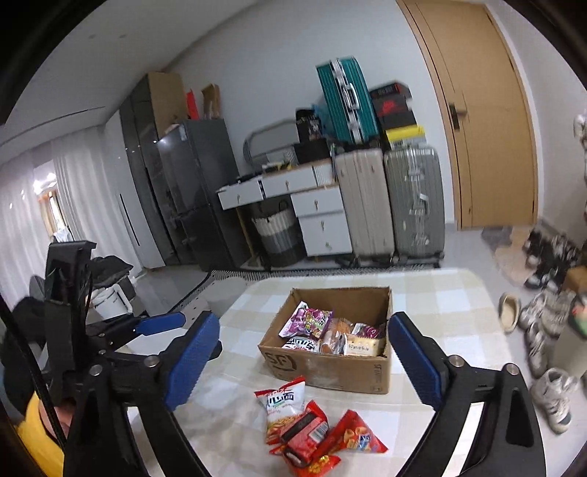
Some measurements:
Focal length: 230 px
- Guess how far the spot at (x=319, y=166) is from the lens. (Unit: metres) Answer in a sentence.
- I'd estimate 1.5 metres.
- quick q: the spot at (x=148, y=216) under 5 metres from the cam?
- yes
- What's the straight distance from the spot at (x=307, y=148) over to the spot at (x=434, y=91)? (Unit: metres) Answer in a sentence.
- The distance is about 1.3 metres.
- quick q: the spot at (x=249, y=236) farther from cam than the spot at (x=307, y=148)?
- yes
